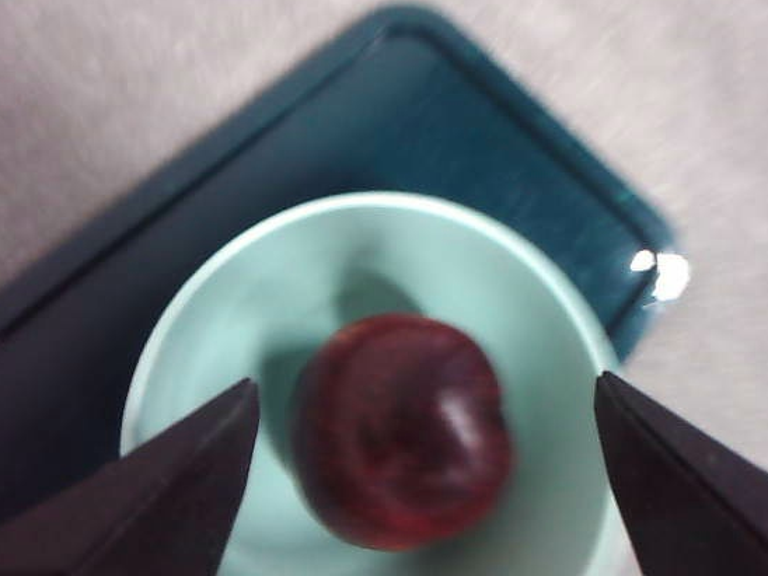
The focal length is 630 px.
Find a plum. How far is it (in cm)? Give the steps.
Pixel: (402, 430)
Opposite edges: (374, 317), (423, 543)
Size in pixels = sqrt((423 - 374)^2 + (543 - 317)^2) = 231 px
Actual size: about 6.0 cm
Distance = focal length * actual size / size in pixels = 630 * 6.0 / 231 = 16.4 cm
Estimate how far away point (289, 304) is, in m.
0.202
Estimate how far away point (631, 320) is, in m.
0.244
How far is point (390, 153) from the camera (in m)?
0.243
